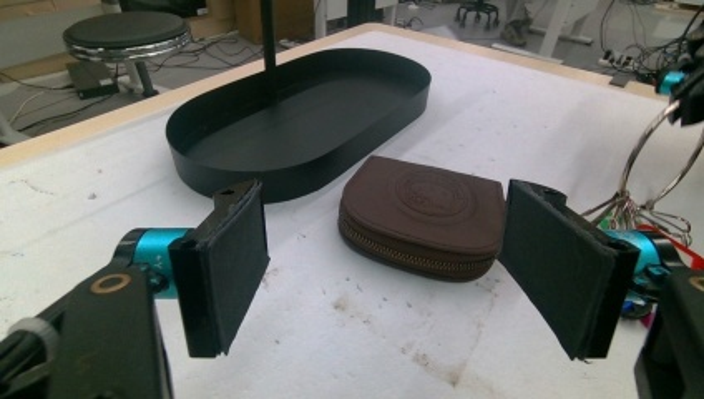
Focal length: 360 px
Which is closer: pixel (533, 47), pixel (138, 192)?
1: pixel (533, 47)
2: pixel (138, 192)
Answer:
2
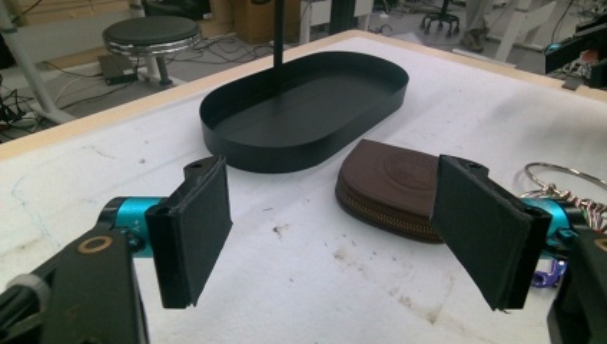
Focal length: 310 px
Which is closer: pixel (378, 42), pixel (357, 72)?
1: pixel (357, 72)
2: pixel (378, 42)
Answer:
1
